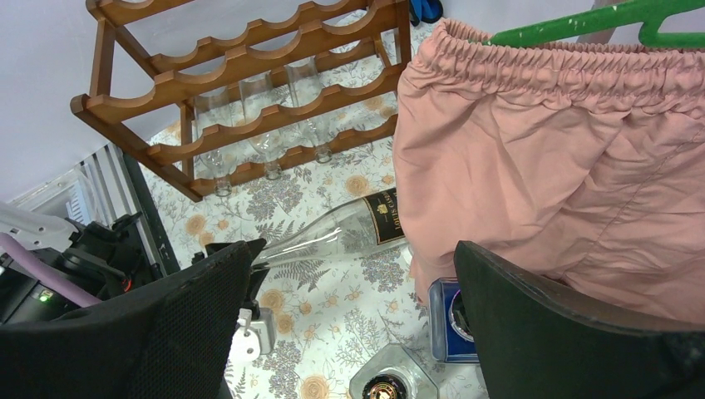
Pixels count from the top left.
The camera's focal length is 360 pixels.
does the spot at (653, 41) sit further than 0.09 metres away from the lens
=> yes
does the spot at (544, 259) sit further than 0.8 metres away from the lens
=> no
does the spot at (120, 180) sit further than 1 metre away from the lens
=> no
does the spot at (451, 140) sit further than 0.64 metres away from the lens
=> no
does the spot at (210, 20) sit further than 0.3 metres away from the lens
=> yes
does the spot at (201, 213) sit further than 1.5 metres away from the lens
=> no
